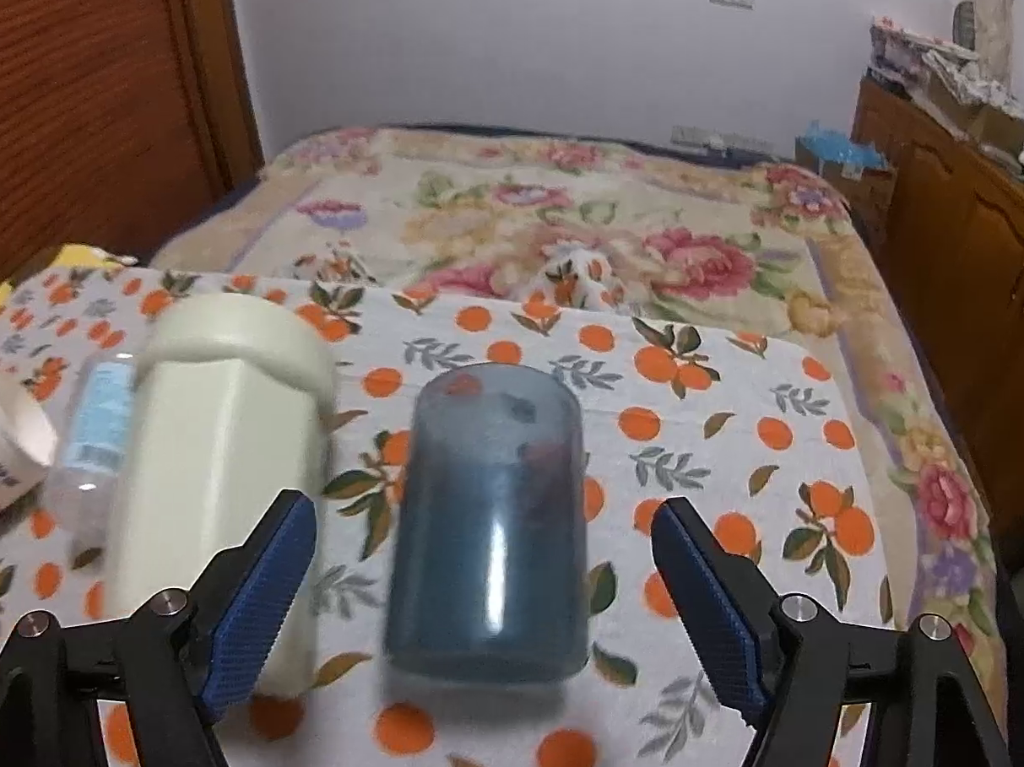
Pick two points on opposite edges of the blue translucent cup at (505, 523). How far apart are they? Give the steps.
Physical size ~ 5.8 cm
Opposite edges: (400, 519), (585, 527)
Apparent size = sqrt((585 - 400)**2 + (527 - 519)**2) = 185 px
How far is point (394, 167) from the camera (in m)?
1.089
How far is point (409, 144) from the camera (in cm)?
117.5
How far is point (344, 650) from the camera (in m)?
0.167
